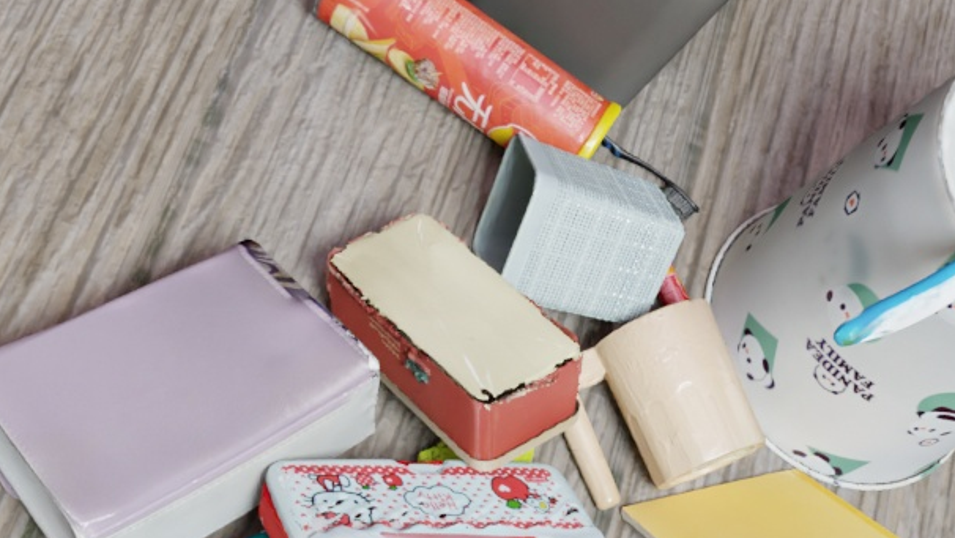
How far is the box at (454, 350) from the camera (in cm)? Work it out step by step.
Edge pixels: (358, 237), (551, 432)
True size ≈ 16.8 cm
Size in pixels = sqrt((551 - 358)^2 + (432 - 237)^2) = 274 px
Focal length ≈ 1450 px
Depth = focal length * true size / size in pixels = 1450 * 16.8 / 274 = 88.9 cm
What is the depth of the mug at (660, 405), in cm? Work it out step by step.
Edge pixels: (633, 319), (700, 477)
True size ≈ 11.4 cm
Size in pixels = sqrt((700 - 633)^2 + (477 - 319)^2) = 172 px
Depth = focal length * true size / size in pixels = 1450 * 11.4 / 172 = 96.1 cm
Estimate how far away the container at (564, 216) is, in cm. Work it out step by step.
Edge pixels: (485, 201), (668, 270)
True size ≈ 13.0 cm
Size in pixels = sqrt((668 - 485)^2 + (270 - 201)^2) = 196 px
Depth = focal length * true size / size in pixels = 1450 * 13.0 / 196 = 96.2 cm
